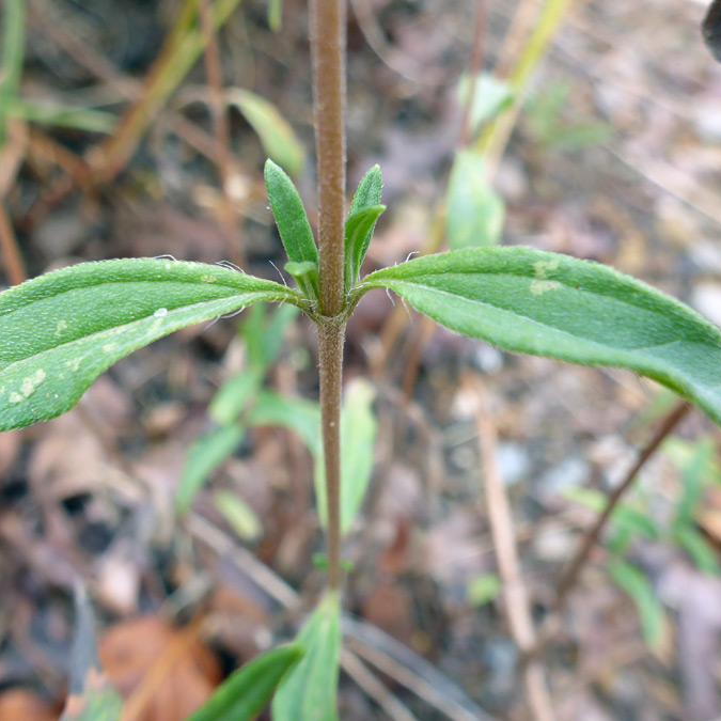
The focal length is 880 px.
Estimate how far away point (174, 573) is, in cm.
21.8
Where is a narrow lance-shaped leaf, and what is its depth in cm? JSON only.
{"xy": [53, 345], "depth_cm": 9.5}
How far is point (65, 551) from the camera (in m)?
0.215
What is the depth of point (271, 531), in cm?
22.0
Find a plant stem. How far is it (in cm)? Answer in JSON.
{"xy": [331, 436], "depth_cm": 11.4}
